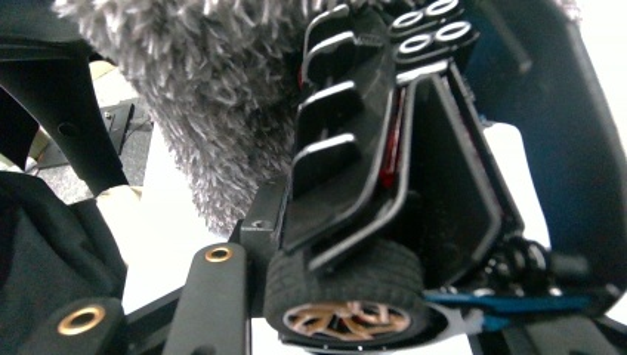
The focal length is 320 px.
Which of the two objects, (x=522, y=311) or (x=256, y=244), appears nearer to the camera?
(x=522, y=311)

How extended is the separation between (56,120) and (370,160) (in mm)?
473

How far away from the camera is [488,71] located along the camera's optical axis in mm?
69

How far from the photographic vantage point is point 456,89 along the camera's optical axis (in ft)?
0.21

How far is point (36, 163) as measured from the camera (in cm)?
115.7

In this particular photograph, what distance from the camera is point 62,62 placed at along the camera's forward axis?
349 mm

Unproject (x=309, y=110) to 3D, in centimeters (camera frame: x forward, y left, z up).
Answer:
(6.9, 0.1, 1.4)

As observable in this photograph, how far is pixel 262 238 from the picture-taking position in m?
0.08

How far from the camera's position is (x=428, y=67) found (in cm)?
6.8

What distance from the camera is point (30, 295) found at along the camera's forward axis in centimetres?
23.2

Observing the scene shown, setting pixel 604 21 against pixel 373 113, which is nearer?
pixel 373 113

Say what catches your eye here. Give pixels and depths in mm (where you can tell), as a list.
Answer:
- cloth [215, 95]
- toy car [370, 178]: 60 mm
- bronze-spoked wheel [348, 311]

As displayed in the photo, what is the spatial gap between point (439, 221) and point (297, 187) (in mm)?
29

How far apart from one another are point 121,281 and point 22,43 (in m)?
0.24

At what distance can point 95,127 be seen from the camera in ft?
1.41

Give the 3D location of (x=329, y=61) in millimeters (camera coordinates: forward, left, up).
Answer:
(77, -4, 28)

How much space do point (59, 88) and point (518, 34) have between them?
0.46 meters

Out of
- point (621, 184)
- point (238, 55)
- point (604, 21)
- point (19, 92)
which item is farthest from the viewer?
point (19, 92)
